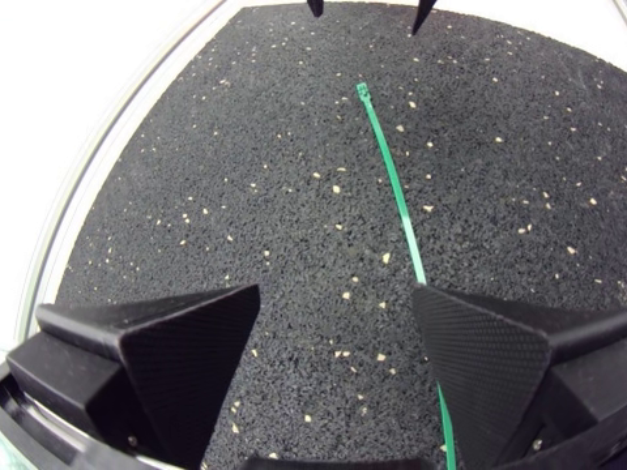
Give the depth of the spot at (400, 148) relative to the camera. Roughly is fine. ~20 centimetres
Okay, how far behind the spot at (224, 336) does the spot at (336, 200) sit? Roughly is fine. ~12 centimetres
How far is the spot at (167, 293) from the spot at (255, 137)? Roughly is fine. ~15 centimetres
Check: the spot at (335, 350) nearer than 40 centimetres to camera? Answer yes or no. yes
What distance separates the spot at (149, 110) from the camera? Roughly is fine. ~33 centimetres
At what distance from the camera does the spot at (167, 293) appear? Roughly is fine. ~22 centimetres
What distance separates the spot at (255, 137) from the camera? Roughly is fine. ~24 centimetres
